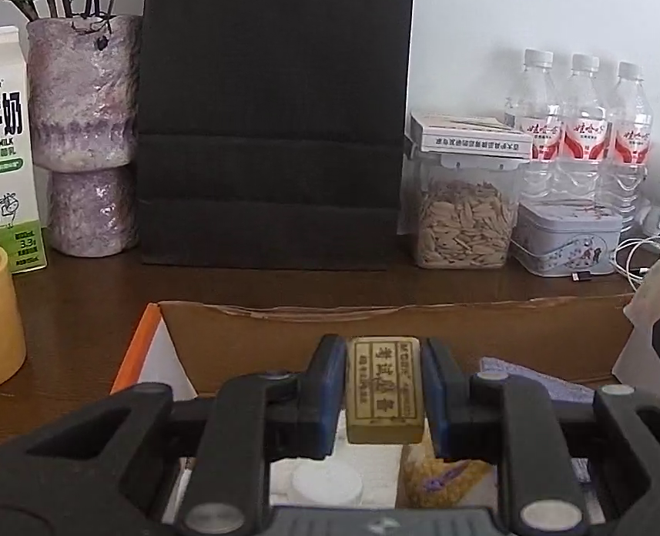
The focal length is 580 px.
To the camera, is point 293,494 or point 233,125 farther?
point 233,125

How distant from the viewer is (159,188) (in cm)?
52.7

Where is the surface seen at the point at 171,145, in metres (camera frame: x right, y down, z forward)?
(-0.149, -0.110, 0.513)

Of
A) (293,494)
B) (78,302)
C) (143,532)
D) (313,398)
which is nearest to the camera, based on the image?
(143,532)

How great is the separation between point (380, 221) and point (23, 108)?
0.353 meters

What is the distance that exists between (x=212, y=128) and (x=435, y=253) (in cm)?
24.3

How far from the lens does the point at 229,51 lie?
1.593 ft

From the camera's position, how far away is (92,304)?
461 mm

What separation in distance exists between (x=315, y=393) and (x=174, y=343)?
24.5cm

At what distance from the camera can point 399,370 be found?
0.128m

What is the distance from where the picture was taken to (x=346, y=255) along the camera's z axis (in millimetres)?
552

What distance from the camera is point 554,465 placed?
0.070 metres

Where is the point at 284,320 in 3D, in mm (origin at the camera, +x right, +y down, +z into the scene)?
(-26, 30, 331)

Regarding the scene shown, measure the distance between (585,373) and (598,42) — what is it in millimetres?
426

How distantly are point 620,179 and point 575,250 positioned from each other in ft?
0.461

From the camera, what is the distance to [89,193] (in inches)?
20.87

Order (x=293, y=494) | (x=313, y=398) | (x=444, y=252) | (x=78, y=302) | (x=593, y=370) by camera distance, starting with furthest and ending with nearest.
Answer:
(x=444, y=252)
(x=78, y=302)
(x=593, y=370)
(x=293, y=494)
(x=313, y=398)

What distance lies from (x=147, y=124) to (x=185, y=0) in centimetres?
11.9

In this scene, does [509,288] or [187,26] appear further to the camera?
[509,288]

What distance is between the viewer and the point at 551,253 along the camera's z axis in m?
0.541

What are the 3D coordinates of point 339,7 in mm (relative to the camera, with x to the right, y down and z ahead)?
(5, -229, 471)

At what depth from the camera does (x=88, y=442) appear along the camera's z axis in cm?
8.4

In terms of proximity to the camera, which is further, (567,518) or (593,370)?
(593,370)
